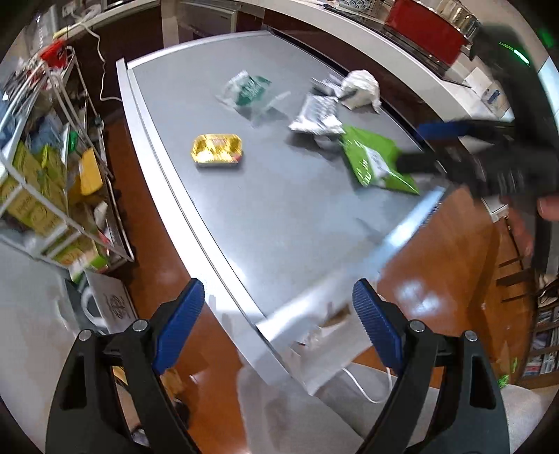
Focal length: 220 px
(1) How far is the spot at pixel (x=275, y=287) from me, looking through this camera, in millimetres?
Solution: I'd say 172 millimetres.
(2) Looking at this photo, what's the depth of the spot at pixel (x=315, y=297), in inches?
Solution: I'd say 6.7 inches.
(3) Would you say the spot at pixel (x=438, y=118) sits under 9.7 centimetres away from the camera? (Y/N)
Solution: N
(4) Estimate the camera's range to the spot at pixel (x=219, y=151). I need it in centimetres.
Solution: Depth: 19.2 centimetres.
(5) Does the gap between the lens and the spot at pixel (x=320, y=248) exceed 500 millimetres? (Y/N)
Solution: N
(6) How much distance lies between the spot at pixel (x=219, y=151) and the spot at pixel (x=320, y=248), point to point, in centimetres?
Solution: Approximately 13.2 centimetres.
